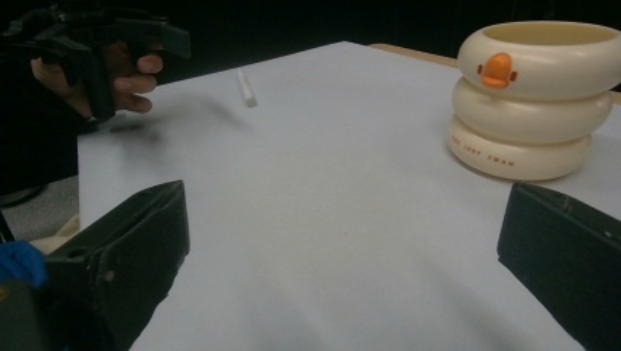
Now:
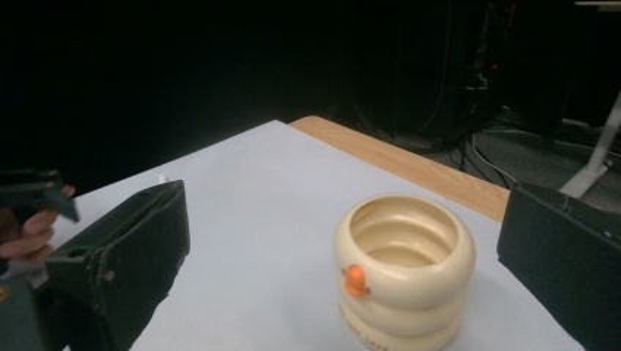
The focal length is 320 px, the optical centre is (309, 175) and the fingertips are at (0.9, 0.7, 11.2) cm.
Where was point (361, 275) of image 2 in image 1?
[507, 59]
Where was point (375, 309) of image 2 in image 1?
[512, 107]
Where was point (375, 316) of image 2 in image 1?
[511, 116]
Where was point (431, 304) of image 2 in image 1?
[584, 93]
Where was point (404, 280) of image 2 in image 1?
[557, 62]
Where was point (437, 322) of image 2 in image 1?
[584, 123]
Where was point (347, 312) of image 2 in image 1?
[465, 136]
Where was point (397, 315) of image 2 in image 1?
[539, 111]
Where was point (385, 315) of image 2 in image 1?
[525, 113]
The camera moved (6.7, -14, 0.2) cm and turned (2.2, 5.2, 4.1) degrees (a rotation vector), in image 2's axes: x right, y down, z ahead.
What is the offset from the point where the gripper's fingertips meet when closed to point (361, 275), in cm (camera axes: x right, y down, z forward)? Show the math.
Same point in image 1: (507, 59)
Lens distortion: small
With the camera's turn undone = (507, 59) rotated by (-2.2, -5.2, -4.1) degrees = (459, 66)
Parallax in y = 66 - 275 = -209 px
Pixels from centre = 66 - 175 = -109 px
Depth = (focal length * move down - pixels from centre * move ahead) / parallax = (320 * (-14) - (-109) * 0.2) / (-209) = (-4480 - (-21.8)) / (-209) = -4458.2 / (-209) = 21.3 cm
Right of the camera = (x - centre x) * depth / focal length = (361 - 309) * 21.3 / 320 = 3.5 cm
Down from the camera = (y - centre y) * depth / focal length = (275 - 175) * 21.3 / 320 = 6.7 cm
Offset = (right, down, depth) - fingertips = (3.5, 6.7, 21.3) - (0.9, 0.7, 11.2) = (2.6, 6.0, 10.1) cm
Would the fingertips close on that exact spot? no
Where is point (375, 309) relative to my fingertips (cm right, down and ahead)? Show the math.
Same point in image 1: (512, 107)
Lens distortion: small
With the camera's turn undone = (512, 107) rotated by (-2.2, -5.2, -4.1) degrees = (467, 110)
Parallax in y = 110 - 309 = -199 px
Pixels from centre = 110 - 175 = -65 px
Depth = (focal length * move down - pixels from centre * move ahead) / parallax = (320 * (-14) - (-65) * 0.2) / (-199) = (-4480 - (-13)) / (-199) = -4467 / (-199) = 22.4 cm
Right of the camera = (x - centre x) * depth / focal length = (375 - 309) * 22.4 / 320 = 4.6 cm
Down from the camera = (y - centre y) * depth / focal length = (309 - 175) * 22.4 / 320 = 9.4 cm
Offset = (right, down, depth) - fingertips = (4.6, 9.4, 22.4) - (0.9, 0.7, 11.2) = (3.7, 8.7, 11.2) cm
Would the fingertips close on that exact spot? no
